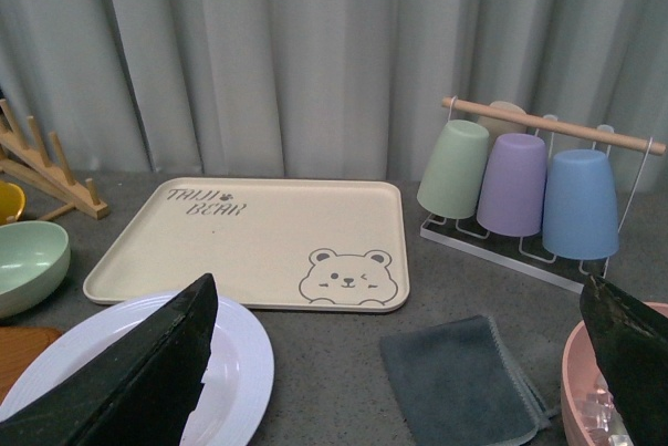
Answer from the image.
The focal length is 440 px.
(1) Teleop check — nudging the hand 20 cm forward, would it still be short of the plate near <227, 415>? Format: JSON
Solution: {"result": false}
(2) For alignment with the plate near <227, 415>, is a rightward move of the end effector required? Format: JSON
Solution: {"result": false}
